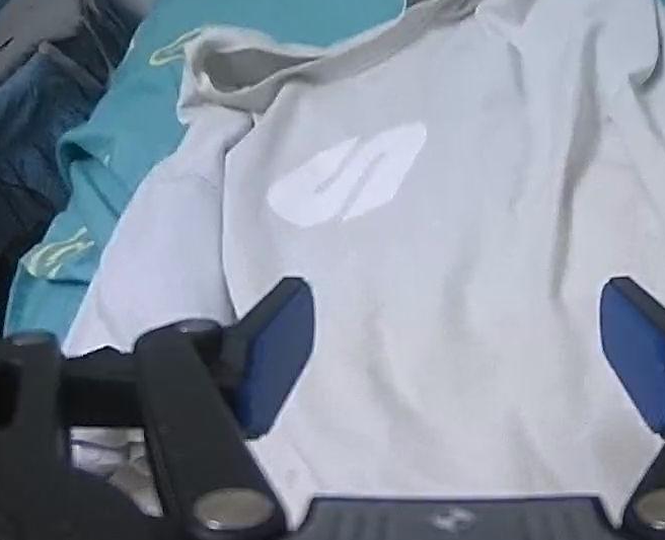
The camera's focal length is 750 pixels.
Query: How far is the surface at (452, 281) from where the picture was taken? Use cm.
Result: It's roughly 33.6 centimeters from the lens.
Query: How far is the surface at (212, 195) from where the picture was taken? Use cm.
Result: It's roughly 48.8 centimeters from the lens.
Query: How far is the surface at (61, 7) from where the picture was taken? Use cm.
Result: It's roughly 115.0 centimeters from the lens.
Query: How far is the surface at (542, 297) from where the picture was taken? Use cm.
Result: It's roughly 31.0 centimeters from the lens.
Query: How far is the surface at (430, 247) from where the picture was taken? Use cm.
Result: It's roughly 36.0 centimeters from the lens.
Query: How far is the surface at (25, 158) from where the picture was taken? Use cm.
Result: It's roughly 111.1 centimeters from the lens.
